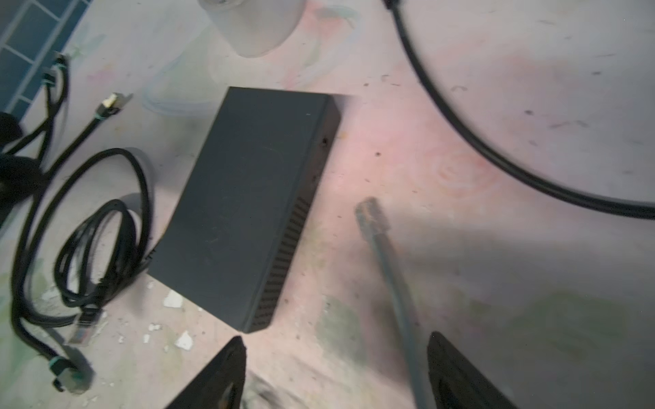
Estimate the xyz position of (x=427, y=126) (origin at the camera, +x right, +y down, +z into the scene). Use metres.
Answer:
(0.066, -0.058, 0.161)

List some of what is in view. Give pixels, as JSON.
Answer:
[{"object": "grey cable", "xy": [396, 294]}]

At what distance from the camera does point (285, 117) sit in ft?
0.560

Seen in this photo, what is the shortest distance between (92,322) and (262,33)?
269mm

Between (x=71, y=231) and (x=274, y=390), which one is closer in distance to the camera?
(x=274, y=390)

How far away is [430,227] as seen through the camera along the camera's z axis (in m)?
0.144

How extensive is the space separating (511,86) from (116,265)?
1.081ft

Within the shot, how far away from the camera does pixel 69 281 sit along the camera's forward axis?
24.4 centimetres

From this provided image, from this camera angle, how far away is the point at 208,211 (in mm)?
171

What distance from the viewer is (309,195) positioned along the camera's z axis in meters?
0.168

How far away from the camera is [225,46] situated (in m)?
0.260

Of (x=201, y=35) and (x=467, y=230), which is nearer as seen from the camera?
(x=467, y=230)

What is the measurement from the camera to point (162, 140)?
253mm

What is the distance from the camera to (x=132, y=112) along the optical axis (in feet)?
0.941

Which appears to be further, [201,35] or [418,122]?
[201,35]

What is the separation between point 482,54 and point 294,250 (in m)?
0.186

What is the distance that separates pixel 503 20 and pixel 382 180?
0.138m

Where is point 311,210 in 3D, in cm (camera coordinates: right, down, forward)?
(-1.6, -0.2, 17.3)
